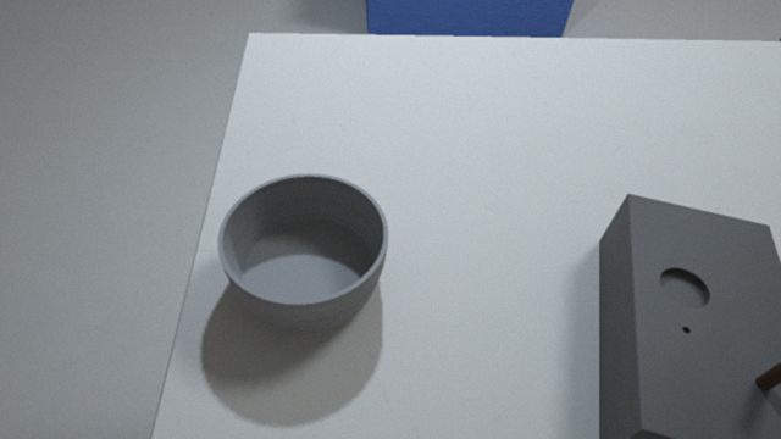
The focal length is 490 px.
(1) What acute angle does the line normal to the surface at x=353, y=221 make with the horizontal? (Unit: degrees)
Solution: 11°
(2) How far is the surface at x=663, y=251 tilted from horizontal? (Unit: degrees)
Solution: 0°
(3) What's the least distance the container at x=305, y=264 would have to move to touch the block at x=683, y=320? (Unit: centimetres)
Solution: 14.0 cm
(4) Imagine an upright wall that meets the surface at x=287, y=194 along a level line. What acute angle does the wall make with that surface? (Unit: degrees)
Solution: 5°
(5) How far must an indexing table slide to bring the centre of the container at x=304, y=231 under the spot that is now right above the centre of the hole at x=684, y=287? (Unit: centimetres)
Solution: 22.1 cm
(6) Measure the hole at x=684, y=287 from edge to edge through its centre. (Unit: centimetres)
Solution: 2.7 cm
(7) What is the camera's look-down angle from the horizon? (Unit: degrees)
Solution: 49°
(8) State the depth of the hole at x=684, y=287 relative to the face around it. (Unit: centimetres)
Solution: 0.5 cm
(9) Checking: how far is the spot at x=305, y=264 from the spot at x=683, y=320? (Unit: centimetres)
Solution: 22.5 cm
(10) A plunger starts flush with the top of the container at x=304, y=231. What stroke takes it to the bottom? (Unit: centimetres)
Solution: 3.9 cm
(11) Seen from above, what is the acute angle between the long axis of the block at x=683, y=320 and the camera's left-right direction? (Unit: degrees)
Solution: 74°
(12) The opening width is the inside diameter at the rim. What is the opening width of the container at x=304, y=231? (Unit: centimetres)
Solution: 9.6 cm
